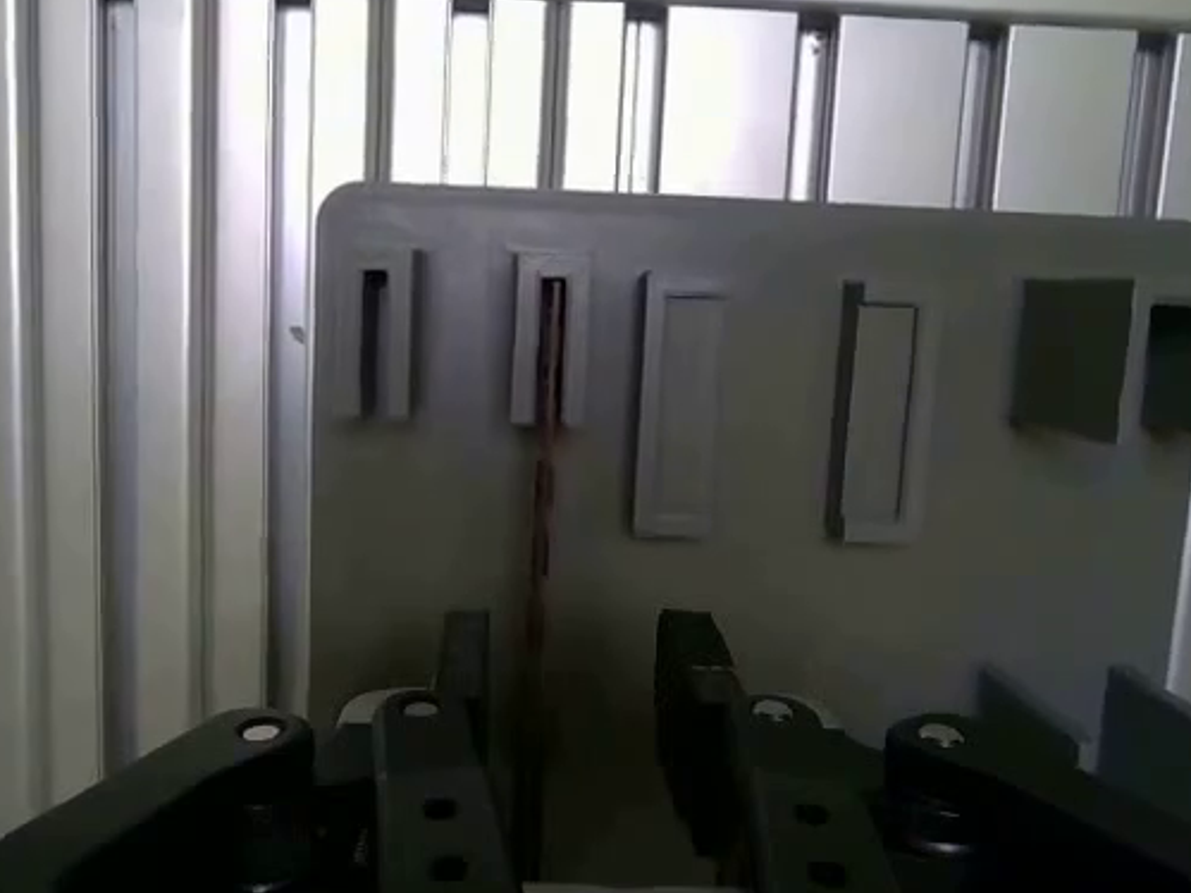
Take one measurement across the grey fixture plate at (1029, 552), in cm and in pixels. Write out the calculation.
Physical span: about 20.6 cm
Edges: (314, 526), (1180, 559)
Apparent span = sqrt((1180 - 314)^2 + (559 - 526)^2) = 867 px
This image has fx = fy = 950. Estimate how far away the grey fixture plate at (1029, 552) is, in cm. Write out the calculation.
Distance from the camera = focal length * physical span / apparent span = 950 * 20.6 / 867 = 22.6 cm
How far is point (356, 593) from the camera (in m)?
0.218
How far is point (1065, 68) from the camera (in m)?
0.215
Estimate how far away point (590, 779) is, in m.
0.225
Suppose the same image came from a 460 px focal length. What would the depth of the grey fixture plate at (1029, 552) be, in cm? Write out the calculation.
Distance from the camera = focal length * physical span / apparent span = 460 * 20.6 / 867 = 10.9 cm
